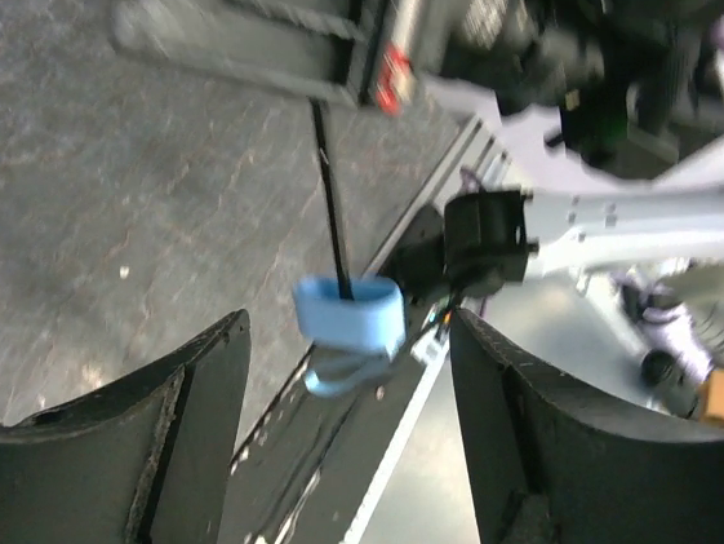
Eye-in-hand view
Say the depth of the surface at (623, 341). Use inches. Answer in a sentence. Along the camera's viewing axis, the surface at (623, 341) is 31.5in out.
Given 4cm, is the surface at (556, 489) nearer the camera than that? No.
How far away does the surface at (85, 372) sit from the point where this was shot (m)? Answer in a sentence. In this image, the depth of the surface at (85, 372) is roughly 0.328m.
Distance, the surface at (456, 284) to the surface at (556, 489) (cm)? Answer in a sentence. From the surface at (456, 284) to the surface at (556, 489) it is 37.9cm.
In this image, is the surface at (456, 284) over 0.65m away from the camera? No.
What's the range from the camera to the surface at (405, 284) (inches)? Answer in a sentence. The camera sees the surface at (405, 284) at a depth of 20.0in.
